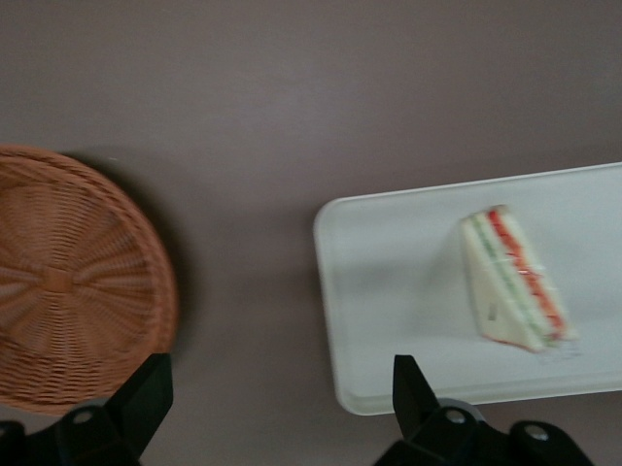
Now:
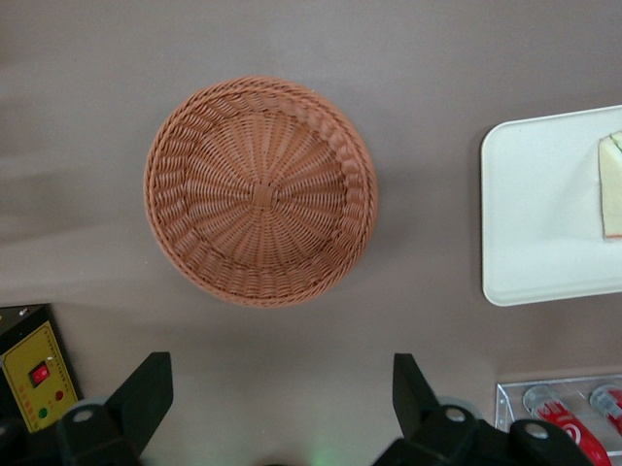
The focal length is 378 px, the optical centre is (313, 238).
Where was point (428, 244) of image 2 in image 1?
[267, 338]
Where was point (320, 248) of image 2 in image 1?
[134, 340]
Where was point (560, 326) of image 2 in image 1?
hidden
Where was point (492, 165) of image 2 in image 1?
[332, 248]
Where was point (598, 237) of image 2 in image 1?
[474, 335]
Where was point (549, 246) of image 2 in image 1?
[416, 343]
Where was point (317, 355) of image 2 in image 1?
[151, 465]
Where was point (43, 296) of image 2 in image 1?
out of view
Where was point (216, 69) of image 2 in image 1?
out of view
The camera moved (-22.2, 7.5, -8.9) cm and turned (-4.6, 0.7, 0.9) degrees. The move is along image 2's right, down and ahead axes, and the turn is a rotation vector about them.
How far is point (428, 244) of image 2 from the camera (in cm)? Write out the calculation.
In image 1: (267, 338)
Lens distortion: small
With the camera's turn undone = (267, 338) rotated by (4.6, -0.7, -0.9) degrees = (264, 307)
Shift in x = 264 − 428 = -164 px
Pixels from centre = 264 − 313 = -49 px
Depth = (focal length × move right − pixels from centre × move ahead) / shift = (378 × (-22.2) − (-49) × (-8.9)) / (-164) = (-8391.6 − 436.1) / (-164) = -8827.7 / (-164) = 53.8 cm
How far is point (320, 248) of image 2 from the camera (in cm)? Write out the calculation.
In image 1: (134, 340)
Lens distortion: small
With the camera's turn undone = (134, 340) rotated by (4.6, -0.7, -0.9) degrees = (133, 311)
Shift in x = 133 − 320 = -187 px
Pixels from centre = 133 − 313 = -180 px
Depth = (focal length × move right − pixels from centre × move ahead) / shift = (378 × (-22.2) − (-180) × (-8.9)) / (-187) = (-8391.6 − 1602) / (-187) = -9993.6 / (-187) = 53.4 cm
